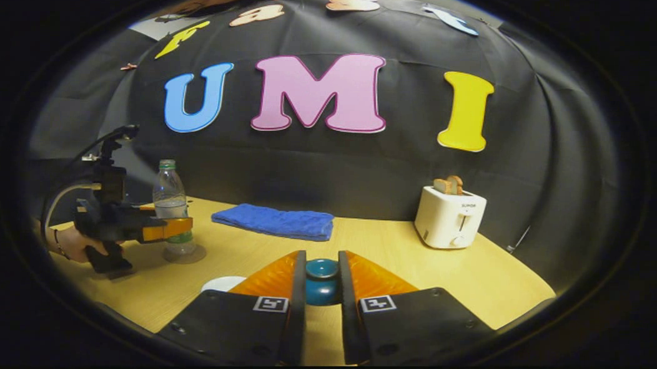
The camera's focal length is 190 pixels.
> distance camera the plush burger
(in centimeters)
Not in the image.
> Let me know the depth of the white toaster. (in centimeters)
34.7 centimetres.
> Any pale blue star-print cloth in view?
No.
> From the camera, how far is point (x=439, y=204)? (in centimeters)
37.2 centimetres.
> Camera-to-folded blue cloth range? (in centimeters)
49.8 centimetres.
